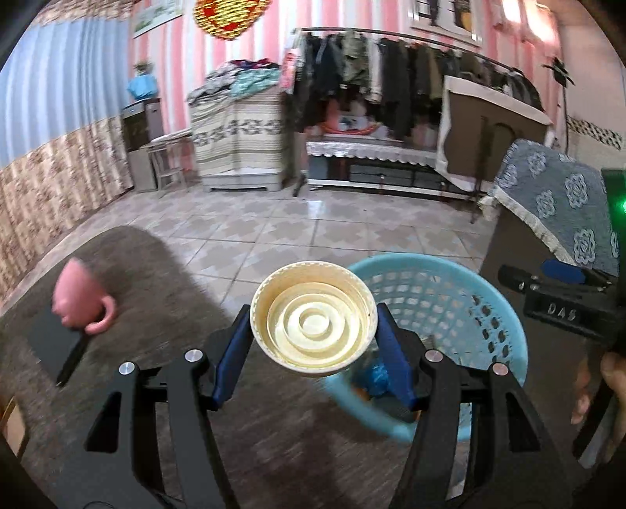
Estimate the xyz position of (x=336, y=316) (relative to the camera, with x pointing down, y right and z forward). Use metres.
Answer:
(0.031, 0.011, 0.108)

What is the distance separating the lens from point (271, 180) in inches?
73.11

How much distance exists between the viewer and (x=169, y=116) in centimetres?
200.9

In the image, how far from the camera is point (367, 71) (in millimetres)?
1287

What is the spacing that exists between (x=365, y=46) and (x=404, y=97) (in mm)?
468

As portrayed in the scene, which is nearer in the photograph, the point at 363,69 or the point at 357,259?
the point at 357,259

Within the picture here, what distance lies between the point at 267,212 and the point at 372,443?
61.31 inches

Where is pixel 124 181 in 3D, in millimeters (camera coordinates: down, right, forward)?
(-773, -2174, 2084)

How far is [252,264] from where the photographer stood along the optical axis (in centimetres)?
112.0

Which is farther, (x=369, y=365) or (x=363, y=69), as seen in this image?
(x=363, y=69)

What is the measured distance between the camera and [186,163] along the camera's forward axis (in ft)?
6.99

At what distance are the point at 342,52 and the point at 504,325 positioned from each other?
1.74m

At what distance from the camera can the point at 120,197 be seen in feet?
6.91

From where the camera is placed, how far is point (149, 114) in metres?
1.79

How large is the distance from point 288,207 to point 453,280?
1.44 metres

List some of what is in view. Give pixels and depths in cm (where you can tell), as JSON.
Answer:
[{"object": "clothes rack", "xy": [391, 78], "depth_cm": 127.0}, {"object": "cream paper cup", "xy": [313, 333], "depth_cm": 10.2}, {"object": "pink mug", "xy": [82, 298]}, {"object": "light-blue mesh basket", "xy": [450, 298]}, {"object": "brown-clothed table", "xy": [156, 294], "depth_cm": 24.3}]

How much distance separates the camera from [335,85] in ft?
4.49

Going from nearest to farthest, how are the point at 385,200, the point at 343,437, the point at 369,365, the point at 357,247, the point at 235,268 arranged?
the point at 343,437
the point at 369,365
the point at 235,268
the point at 357,247
the point at 385,200
